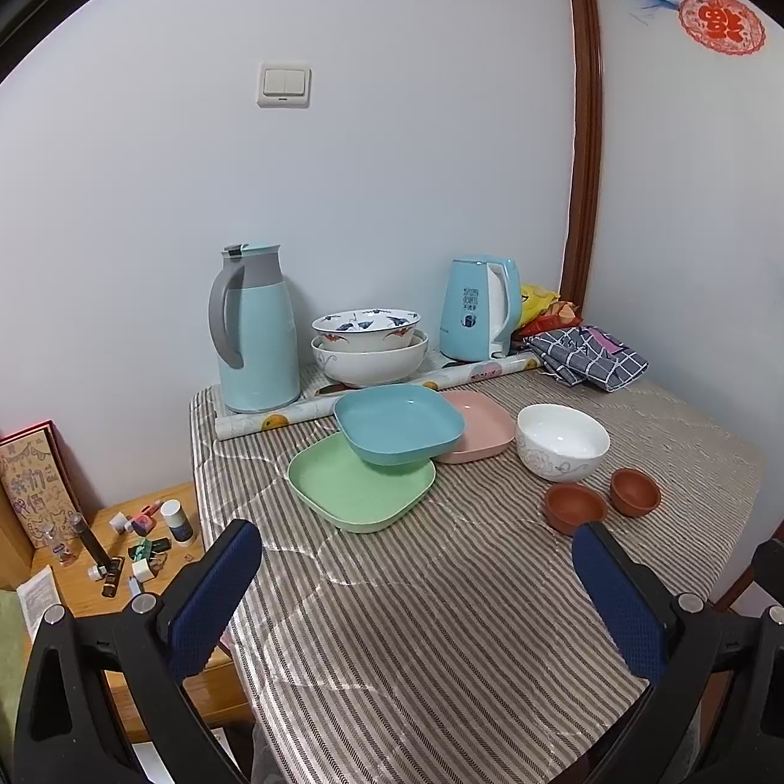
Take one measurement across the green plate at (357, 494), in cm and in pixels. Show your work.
Physical span: about 14.5 cm
Edge pixels: (289, 464), (414, 503)
Span in the image = sqrt((414 - 289)^2 + (503 - 464)^2) = 131 px
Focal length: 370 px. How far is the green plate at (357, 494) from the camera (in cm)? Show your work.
Distance from the camera = focal length * physical span / span in the image = 370 * 14.5 / 131 = 41.0 cm
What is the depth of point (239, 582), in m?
0.088
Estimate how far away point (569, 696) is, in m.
0.212
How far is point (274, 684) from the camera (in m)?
0.212
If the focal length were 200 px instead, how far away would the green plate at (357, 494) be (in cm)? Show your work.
Distance from the camera = focal length * physical span / span in the image = 200 * 14.5 / 131 = 22.1 cm
